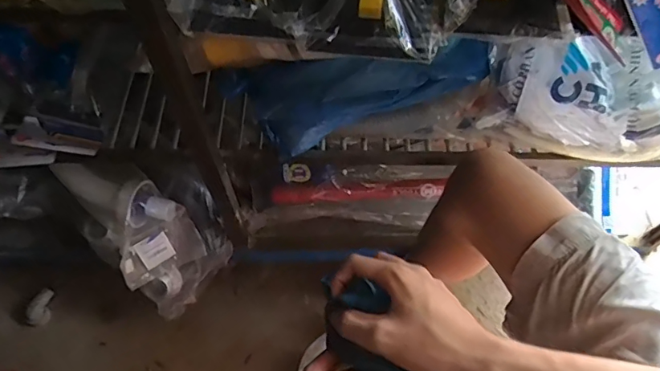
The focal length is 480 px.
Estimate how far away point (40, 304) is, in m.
0.95
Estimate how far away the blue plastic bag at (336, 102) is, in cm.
61.8
